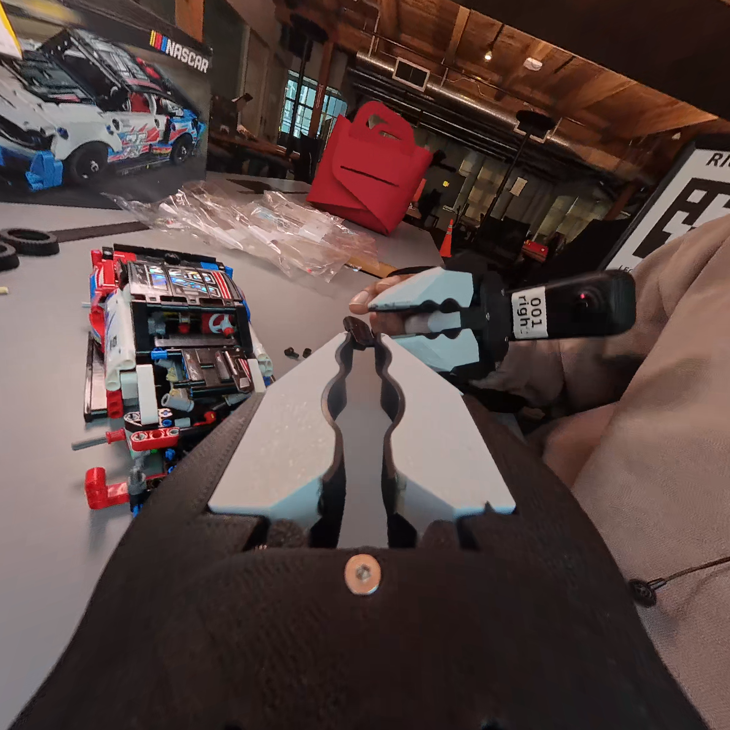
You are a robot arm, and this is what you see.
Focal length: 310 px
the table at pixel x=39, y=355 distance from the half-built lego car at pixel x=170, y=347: 11.0 centimeters.
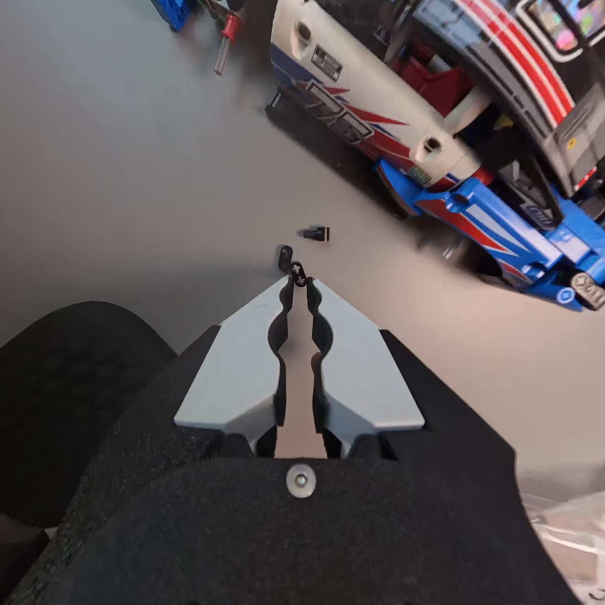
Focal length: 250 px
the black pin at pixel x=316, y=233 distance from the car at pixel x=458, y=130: 7.7 centimeters.
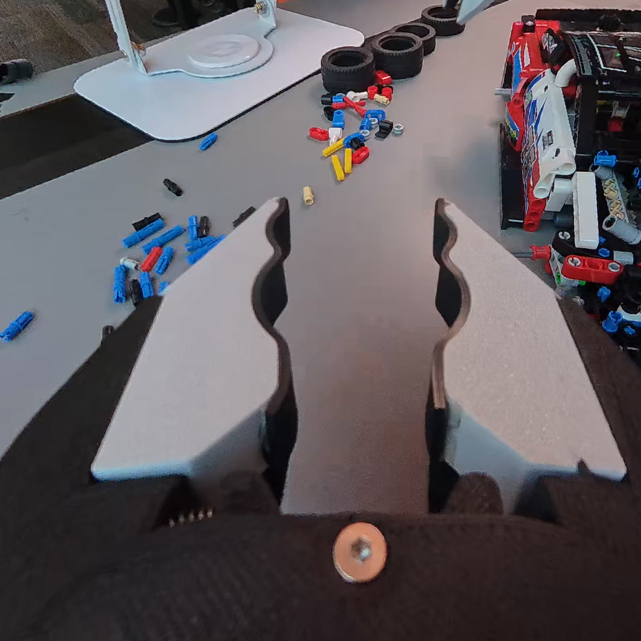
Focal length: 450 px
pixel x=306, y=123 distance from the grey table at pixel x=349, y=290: 16.1 centimeters.
